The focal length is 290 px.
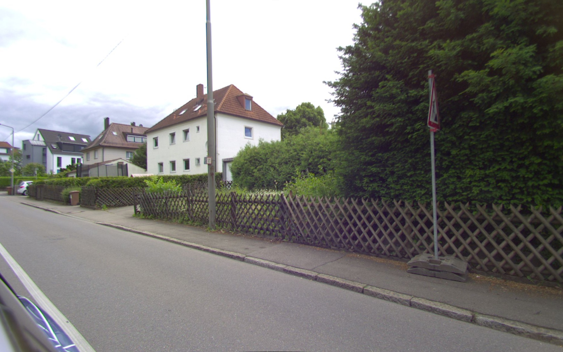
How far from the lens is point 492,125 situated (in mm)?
4202

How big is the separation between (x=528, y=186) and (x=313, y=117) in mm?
49127

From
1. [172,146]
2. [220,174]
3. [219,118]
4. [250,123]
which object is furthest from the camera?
[172,146]

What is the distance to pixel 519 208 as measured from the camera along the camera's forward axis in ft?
14.0

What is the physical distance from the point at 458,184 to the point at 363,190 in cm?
219

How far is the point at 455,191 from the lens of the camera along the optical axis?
4.67 m

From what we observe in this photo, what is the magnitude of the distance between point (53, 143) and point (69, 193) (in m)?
65.6

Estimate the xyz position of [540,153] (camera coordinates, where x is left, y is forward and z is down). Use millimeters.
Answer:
(-3600, 4002, -281)

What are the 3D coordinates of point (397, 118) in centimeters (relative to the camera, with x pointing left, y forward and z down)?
(-210, 512, -96)

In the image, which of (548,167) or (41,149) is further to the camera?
(41,149)

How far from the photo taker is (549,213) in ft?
12.7

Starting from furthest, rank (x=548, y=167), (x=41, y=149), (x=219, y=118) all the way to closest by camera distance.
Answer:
(x=41, y=149) > (x=219, y=118) > (x=548, y=167)

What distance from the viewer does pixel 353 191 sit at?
6015 mm

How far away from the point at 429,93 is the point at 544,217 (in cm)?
226

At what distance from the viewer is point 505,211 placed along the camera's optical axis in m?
4.15

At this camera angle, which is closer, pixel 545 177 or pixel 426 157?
pixel 545 177

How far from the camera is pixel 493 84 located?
13.1 feet

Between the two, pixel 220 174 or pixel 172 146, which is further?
pixel 172 146

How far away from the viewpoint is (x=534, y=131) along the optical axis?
3.97 meters

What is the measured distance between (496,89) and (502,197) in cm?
153

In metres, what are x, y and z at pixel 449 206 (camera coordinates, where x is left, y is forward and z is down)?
(-2.79, 4.71, 0.48)

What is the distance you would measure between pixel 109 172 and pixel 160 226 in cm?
2865

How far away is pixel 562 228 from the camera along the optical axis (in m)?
4.03
